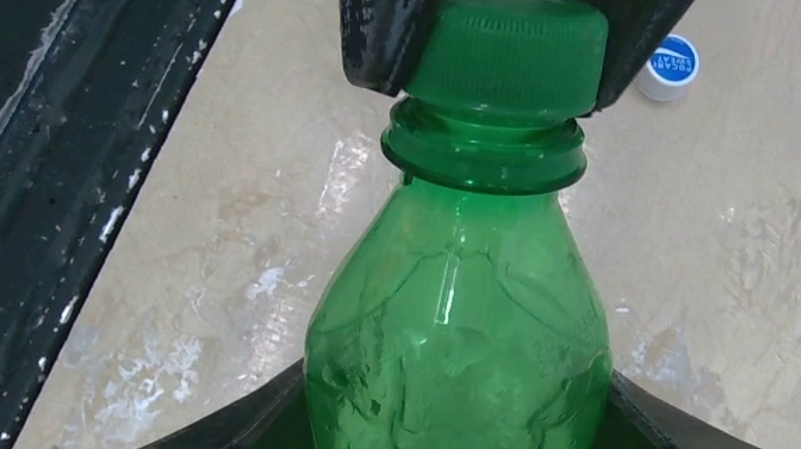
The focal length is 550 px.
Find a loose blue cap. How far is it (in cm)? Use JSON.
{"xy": [670, 67], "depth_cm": 27.7}
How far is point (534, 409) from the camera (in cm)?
9.7
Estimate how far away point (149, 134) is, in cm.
25.8
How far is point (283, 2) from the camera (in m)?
0.277
